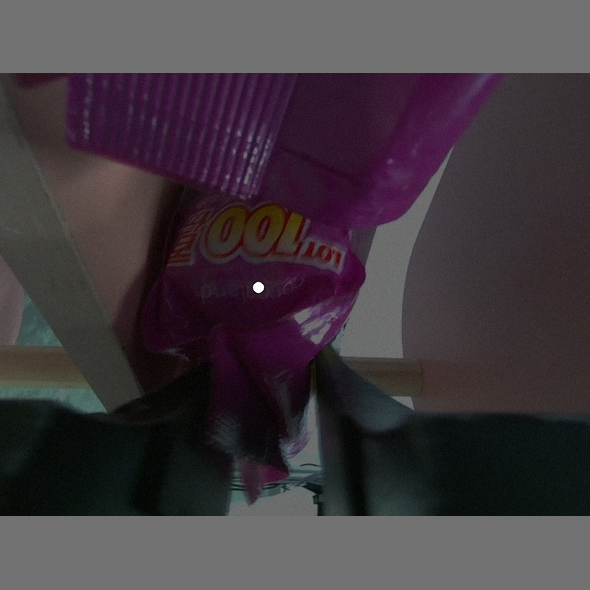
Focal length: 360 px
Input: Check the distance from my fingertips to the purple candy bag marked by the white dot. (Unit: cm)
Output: 6.9 cm
